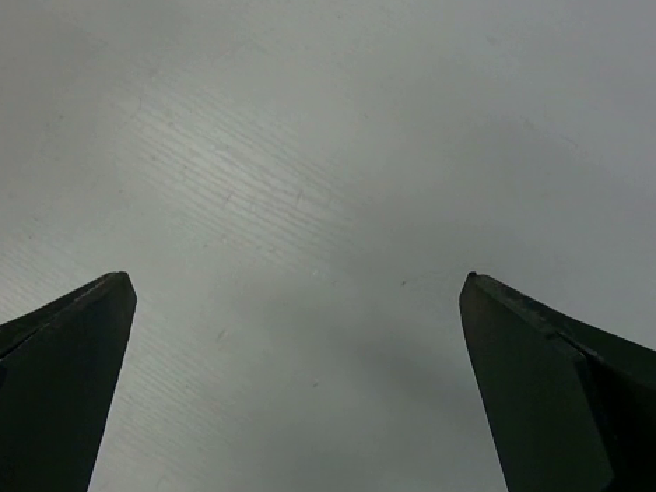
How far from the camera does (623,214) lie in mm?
301

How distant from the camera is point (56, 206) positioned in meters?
0.275

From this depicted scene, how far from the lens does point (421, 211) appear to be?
292 mm

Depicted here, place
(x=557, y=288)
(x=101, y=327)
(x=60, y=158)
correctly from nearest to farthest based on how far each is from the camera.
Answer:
(x=101, y=327) → (x=60, y=158) → (x=557, y=288)

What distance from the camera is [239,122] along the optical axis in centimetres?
28.5

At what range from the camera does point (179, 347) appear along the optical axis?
10.99 inches

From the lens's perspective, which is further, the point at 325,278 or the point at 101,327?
the point at 325,278

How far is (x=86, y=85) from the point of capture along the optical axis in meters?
0.278

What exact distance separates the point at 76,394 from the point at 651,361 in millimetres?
105

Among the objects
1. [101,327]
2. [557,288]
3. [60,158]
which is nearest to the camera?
[101,327]

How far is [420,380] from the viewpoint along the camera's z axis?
289 millimetres

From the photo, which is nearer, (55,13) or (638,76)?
(55,13)

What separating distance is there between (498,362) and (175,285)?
0.194m

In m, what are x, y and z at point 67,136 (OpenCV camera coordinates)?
(-0.136, -0.057, 0.277)

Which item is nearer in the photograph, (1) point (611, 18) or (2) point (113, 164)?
(2) point (113, 164)

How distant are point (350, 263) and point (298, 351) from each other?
5.2cm

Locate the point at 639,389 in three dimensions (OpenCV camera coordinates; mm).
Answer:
(40, 18, 74)

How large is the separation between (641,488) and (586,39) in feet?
0.947

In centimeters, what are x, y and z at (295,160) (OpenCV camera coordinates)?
(-1.7, -4.5, 28.7)

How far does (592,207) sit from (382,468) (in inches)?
6.89

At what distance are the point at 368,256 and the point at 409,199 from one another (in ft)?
0.122

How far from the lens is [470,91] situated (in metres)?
0.297

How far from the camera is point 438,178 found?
29.3 centimetres
